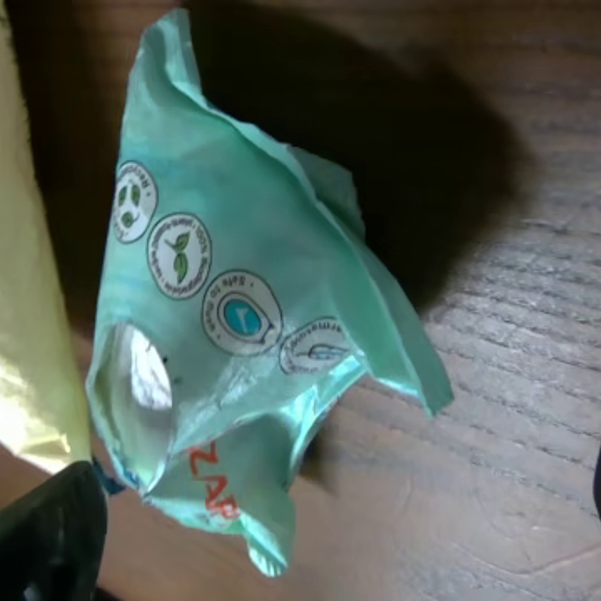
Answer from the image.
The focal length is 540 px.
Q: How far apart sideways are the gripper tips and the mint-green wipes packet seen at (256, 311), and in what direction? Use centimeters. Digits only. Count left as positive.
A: 1.2
